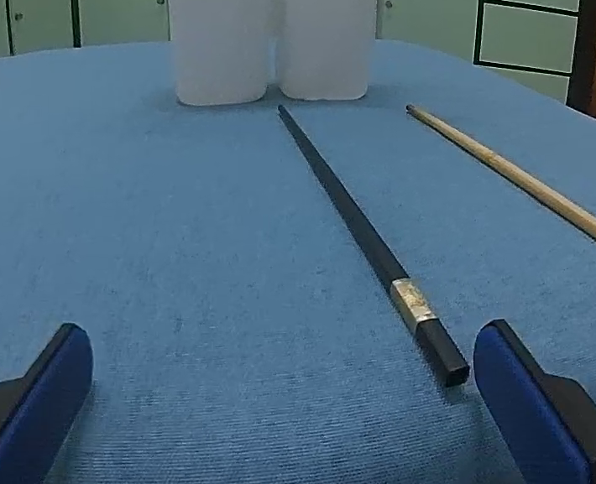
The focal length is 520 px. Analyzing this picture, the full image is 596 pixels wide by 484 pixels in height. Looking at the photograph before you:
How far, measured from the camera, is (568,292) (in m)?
0.16

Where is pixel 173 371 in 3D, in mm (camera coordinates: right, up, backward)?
(-31, -33, -126)

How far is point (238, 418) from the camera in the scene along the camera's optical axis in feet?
0.38

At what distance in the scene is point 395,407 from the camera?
4.66 inches

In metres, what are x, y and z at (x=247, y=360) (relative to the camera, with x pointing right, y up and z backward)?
(-0.013, -0.031, -0.131)

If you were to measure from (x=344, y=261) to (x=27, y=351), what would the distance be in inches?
4.12

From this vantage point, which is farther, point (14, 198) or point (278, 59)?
point (278, 59)

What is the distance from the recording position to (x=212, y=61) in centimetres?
32.5

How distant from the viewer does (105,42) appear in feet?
6.47

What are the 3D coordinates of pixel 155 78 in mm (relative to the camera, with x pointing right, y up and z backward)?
(-120, 137, -408)

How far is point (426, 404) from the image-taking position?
0.392 feet

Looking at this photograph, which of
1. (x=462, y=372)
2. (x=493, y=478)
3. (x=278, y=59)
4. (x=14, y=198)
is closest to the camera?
(x=493, y=478)

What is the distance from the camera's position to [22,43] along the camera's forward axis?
65.17 inches

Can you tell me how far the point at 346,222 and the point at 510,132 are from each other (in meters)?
0.17

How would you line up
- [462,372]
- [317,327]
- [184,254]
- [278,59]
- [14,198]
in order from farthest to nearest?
[278,59] > [14,198] > [184,254] > [317,327] > [462,372]

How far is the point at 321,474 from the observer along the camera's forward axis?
10.2 centimetres

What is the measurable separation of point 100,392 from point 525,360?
0.10 metres

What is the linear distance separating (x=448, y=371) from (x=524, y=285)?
5.8 centimetres

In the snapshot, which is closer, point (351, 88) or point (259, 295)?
point (259, 295)

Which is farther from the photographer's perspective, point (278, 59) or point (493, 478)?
point (278, 59)

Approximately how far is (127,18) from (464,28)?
52.69 inches

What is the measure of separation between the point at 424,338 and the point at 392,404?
2.3 cm

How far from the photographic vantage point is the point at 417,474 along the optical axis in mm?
102
